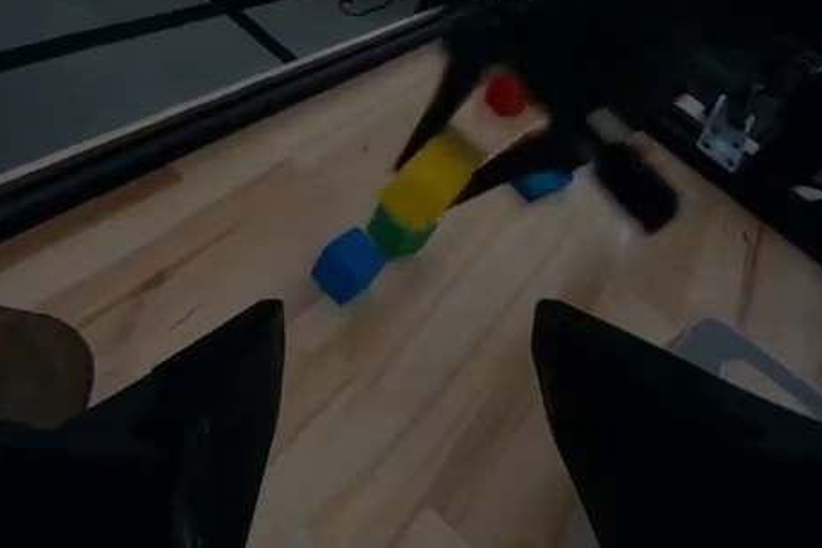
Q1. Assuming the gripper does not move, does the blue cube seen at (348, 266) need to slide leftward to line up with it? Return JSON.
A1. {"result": false}

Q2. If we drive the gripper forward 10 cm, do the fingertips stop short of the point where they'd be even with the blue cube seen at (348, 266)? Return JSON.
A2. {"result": true}

